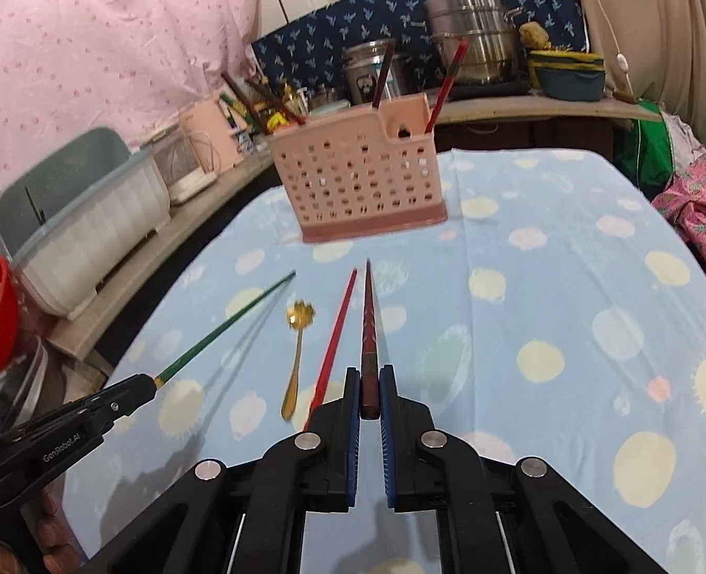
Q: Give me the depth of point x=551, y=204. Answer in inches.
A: 12.9 inches
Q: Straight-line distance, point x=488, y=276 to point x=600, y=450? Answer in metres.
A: 0.176 metres
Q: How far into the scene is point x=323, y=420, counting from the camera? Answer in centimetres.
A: 8.5 centimetres
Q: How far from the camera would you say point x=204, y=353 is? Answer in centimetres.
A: 31.0 centimetres
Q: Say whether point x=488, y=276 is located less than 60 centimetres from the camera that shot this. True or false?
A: True
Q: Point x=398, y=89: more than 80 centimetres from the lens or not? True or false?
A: True
